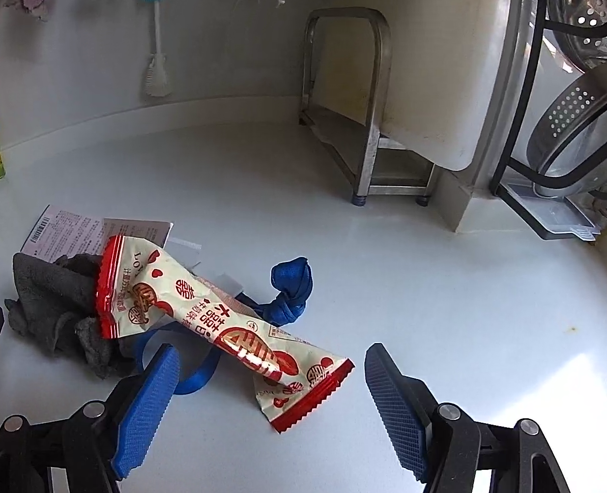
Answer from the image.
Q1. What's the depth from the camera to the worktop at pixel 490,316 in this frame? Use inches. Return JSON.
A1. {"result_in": 7.3}

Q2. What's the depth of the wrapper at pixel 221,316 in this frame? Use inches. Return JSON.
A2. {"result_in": 4.6}

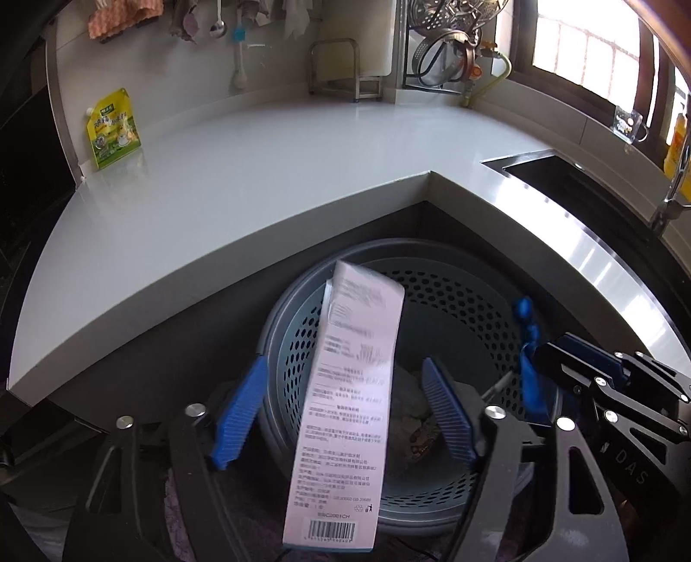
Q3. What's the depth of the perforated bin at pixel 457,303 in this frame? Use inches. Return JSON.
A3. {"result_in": 11.7}

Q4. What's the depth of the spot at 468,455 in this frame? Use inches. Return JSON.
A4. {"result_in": 2.4}

